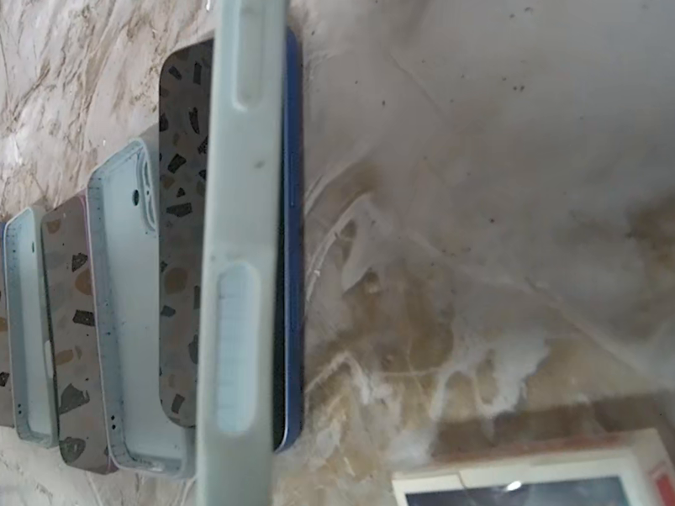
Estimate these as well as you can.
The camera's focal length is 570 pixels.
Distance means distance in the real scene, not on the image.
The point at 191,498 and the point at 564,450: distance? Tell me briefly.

Roughly 17.7 cm.

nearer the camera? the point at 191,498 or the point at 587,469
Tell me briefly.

The point at 587,469 is in front.

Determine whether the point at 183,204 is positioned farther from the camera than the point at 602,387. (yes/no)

yes

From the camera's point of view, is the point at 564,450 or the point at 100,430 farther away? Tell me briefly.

The point at 100,430, I'd say.

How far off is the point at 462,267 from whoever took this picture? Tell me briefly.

Estimated at 16.5 cm.

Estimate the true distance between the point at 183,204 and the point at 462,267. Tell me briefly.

I get 12.0 cm.

